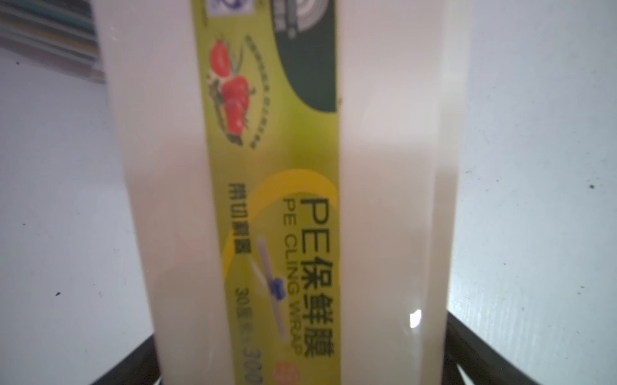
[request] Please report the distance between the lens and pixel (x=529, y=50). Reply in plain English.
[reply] Approximately 4.7 inches.
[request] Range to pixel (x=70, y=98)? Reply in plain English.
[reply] Roughly 5.5 inches from the viewpoint.
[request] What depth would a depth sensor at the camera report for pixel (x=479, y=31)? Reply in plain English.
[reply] Around 4.7 inches.
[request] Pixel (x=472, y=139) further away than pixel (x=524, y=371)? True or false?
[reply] False.
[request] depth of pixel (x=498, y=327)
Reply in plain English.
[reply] Depth: 5.9 inches.
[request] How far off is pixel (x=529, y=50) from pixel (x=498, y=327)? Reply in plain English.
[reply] 6.6 inches
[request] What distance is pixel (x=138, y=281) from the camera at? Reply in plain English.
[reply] Looks like 6.3 inches.
